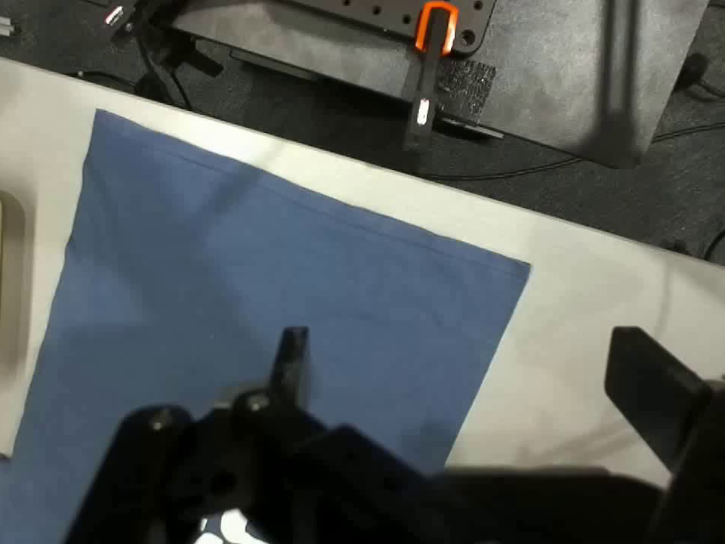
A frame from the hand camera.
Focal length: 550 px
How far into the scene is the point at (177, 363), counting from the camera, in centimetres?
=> Somewhere near 58.3 cm.
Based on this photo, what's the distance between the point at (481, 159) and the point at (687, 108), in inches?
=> About 17.0 in, straight-line.
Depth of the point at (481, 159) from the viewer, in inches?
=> Maybe 48.9 in.
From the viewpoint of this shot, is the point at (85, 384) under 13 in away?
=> no
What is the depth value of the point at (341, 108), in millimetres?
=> Around 1256 mm.
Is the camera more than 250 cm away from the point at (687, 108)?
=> no
